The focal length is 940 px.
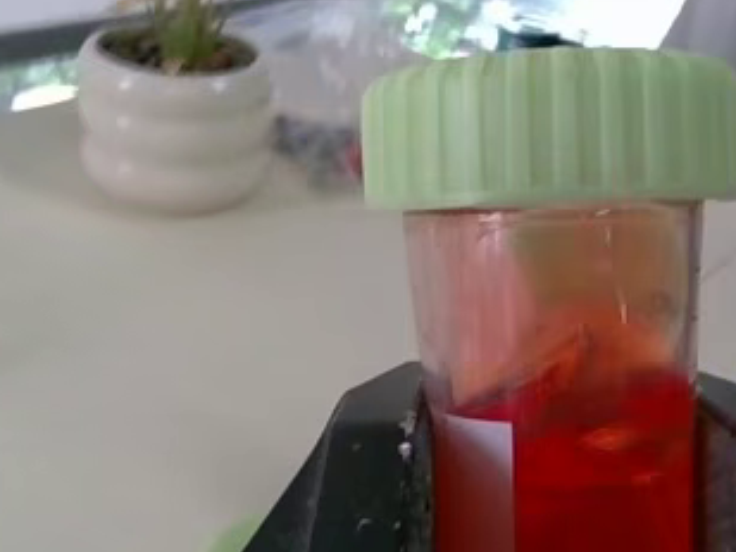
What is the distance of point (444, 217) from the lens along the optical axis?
0.082 metres

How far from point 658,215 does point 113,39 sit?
0.492 m

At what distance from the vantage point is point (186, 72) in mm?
513

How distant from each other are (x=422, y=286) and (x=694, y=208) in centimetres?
2.5

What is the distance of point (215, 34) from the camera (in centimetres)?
52.4

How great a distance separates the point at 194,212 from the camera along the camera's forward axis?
1.705 feet

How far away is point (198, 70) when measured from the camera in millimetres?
517

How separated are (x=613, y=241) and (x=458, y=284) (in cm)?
1.4

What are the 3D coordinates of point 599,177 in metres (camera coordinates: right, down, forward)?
(0.018, -0.008, 0.075)

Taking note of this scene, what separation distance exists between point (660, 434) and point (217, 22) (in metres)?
0.478

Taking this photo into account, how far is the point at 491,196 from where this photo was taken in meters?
0.077

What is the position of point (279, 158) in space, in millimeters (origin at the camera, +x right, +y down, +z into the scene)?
(-54, -72, 594)

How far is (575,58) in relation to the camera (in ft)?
0.247

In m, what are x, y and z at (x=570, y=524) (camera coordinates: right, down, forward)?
(0.017, 0.021, 0.079)

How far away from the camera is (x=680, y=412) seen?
82 mm

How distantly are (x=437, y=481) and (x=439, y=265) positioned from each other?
0.021 m

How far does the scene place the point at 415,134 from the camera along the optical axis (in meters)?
0.081
